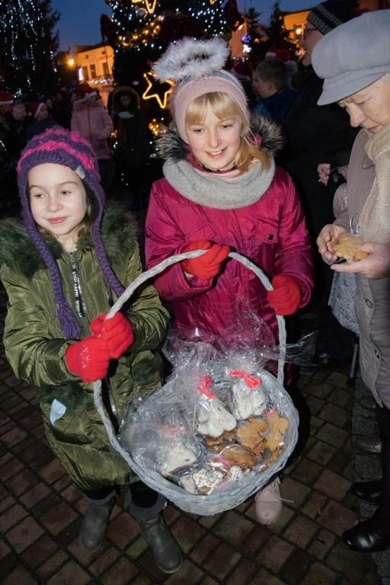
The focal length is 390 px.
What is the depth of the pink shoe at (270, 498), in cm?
238.5
